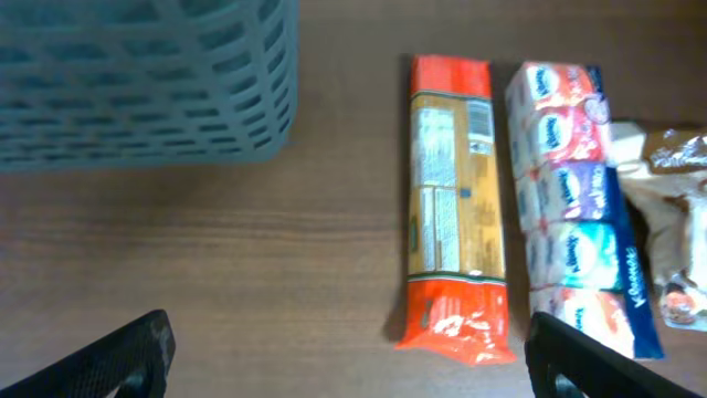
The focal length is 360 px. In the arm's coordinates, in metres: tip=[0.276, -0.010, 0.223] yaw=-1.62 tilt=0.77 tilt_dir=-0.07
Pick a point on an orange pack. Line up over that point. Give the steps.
Orange pack: at (457, 303)
Going straight down, the gripper lands at: (343, 327)
Error right in the image ≈ 0.091 m
Error up in the image ≈ 0.020 m
Image right, in the arm's axes = (cos(yaw), sin(yaw)) = (cos(-1.62), sin(-1.62)) = (-0.049, -0.999)
Image up, in the arm's axes = (-sin(yaw), cos(yaw)) = (0.999, -0.049)
Move = error right × image right + error up × image up = 0.091 × (-0.049, -0.999) + 0.020 × (0.999, -0.049) = (0.016, -0.092) m
Target = tip + move = (0.276, -0.010) + (0.016, -0.092) = (0.292, -0.102) m
Length of the move = √(0.016² + (-0.092)²) = 0.093 m
Lined up before the move (within 0.02 m)? 0.093 ≥ 0.02, so no
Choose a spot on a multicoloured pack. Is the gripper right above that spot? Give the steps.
Multicoloured pack: at (586, 275)
Going straight down, the gripper lands at: (343, 327)
Error right in the image ≈ 0.185 m
Error up in the image ≈ 0.039 m
Image right, in the arm's axes = (cos(yaw), sin(yaw)) = (cos(-1.62), sin(-1.62)) = (-0.049, -0.999)
Image up, in the arm's axes = (-sin(yaw), cos(yaw)) = (0.999, -0.049)
Move = error right × image right + error up × image up = 0.185 × (-0.049, -0.999) + 0.039 × (0.999, -0.049) = (0.030, -0.187) m
Target = tip + move = (0.276, -0.010) + (0.030, -0.187) = (0.306, -0.197) m
Length of the move = √(0.030² + (-0.187)²) = 0.189 m
Lined up (within 0.02 m)? 0.189 ≥ 0.02, so no
